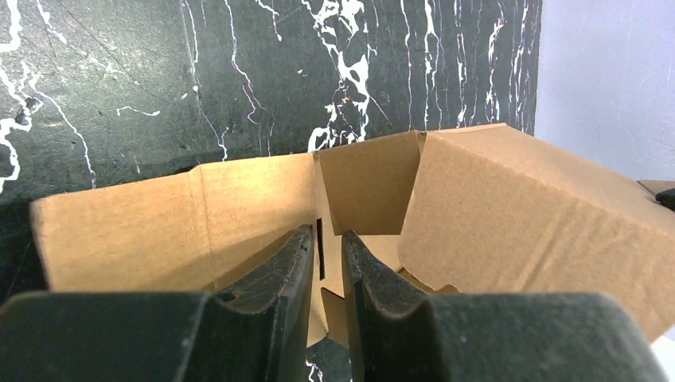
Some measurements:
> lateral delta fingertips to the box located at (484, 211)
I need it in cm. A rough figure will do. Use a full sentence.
The horizontal offset in the image from the tool tip to the box is 5 cm to the right.
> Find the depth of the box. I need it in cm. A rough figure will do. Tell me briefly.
The box lies at roughly 11 cm from the camera.
